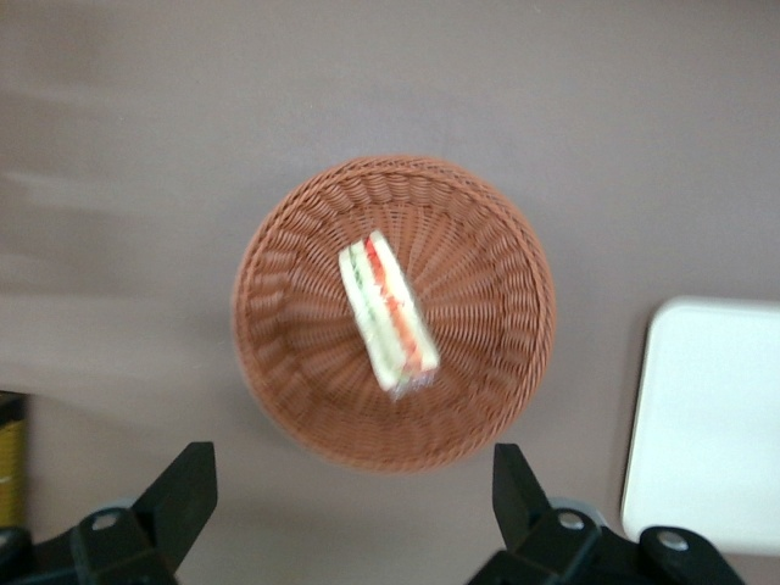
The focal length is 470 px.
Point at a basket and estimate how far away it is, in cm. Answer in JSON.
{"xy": [488, 244], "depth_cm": 45.8}
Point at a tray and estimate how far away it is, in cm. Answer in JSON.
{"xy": [713, 427], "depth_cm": 50.4}
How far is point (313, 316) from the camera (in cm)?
47.3
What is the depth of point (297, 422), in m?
0.452
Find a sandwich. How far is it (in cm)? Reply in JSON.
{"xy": [388, 311], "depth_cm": 39.0}
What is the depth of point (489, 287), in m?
0.471
